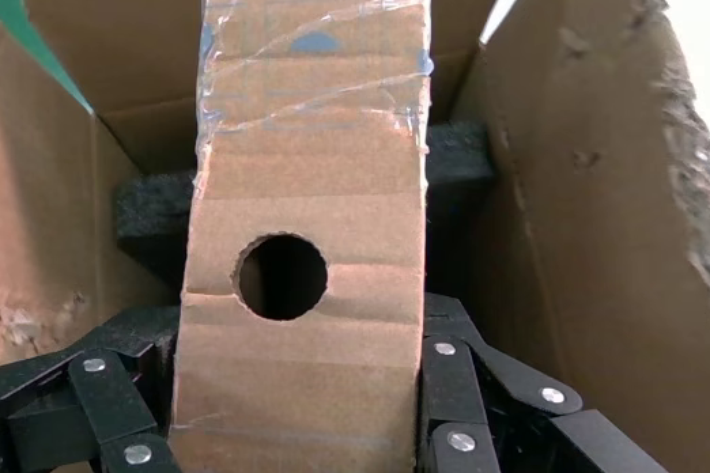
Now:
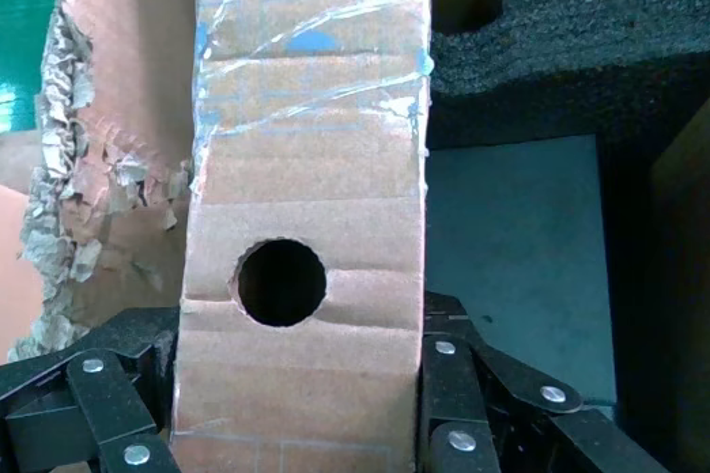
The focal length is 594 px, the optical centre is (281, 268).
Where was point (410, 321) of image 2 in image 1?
moved
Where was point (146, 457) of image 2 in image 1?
on the gripper
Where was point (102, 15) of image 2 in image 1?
out of view
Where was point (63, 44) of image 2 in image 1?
out of view
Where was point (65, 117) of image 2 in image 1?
out of view
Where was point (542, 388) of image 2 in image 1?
on the gripper
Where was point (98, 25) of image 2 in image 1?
out of view
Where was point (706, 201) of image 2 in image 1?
[494, 281]
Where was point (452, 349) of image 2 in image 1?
on the gripper
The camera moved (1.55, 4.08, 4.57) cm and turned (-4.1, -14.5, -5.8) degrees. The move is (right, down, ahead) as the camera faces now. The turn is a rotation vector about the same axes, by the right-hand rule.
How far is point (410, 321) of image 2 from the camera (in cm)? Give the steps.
In image 1: it moved, so can't triangulate
Estimated depth ≈ 12.0 cm
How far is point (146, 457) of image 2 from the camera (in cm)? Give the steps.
In image 1: it moves with the camera, so can't triangulate
Estimated depth ≈ 8.8 cm
